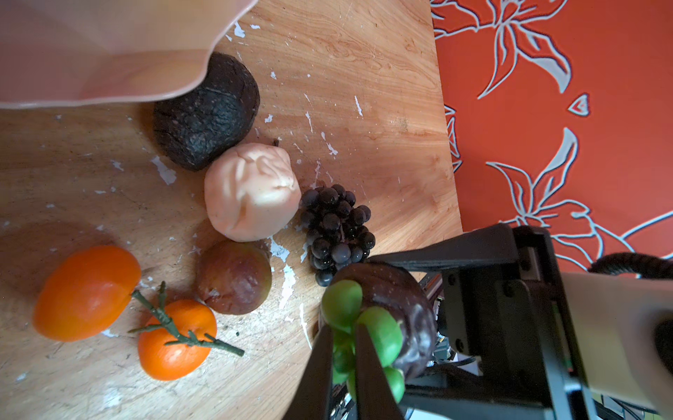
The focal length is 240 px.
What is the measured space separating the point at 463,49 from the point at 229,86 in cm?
69.2

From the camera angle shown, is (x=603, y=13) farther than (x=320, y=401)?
Yes

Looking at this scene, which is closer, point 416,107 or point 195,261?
point 195,261

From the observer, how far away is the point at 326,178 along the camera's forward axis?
0.285m

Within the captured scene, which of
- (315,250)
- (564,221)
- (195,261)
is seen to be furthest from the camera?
(564,221)

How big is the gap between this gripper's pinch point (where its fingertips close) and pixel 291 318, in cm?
16.0

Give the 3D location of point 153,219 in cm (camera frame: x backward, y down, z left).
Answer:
(-16.1, 1.0, 12.9)

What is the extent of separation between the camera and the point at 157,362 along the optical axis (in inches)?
5.38

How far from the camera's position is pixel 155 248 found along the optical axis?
0.161 metres

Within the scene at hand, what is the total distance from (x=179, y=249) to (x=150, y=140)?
0.245ft

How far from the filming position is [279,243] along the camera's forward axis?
0.232 metres

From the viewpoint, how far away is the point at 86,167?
5.53 inches

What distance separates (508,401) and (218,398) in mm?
196

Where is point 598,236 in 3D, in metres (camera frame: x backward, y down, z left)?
(-0.524, 0.070, -0.576)

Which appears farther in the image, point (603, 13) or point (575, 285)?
point (603, 13)

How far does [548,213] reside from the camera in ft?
1.888

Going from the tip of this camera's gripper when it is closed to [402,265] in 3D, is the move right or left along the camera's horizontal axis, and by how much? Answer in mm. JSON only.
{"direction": "right", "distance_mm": 34}

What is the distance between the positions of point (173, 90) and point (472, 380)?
21.4cm

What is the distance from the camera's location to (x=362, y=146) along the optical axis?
0.344m

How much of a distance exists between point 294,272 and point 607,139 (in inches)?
26.44

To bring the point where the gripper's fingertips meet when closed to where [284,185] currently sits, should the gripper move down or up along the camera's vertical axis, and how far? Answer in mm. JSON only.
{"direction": "up", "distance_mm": 62}

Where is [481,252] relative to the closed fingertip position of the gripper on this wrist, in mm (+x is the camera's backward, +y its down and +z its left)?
(-34, -25, -77)

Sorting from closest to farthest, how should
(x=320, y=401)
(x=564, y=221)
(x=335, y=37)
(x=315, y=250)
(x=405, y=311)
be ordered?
1. (x=320, y=401)
2. (x=405, y=311)
3. (x=315, y=250)
4. (x=335, y=37)
5. (x=564, y=221)

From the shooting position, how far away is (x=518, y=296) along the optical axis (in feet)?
0.412

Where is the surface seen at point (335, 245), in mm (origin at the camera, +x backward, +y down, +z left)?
(-225, 38, 5)

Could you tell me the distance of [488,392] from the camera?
0.114m

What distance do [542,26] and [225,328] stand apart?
77.6cm
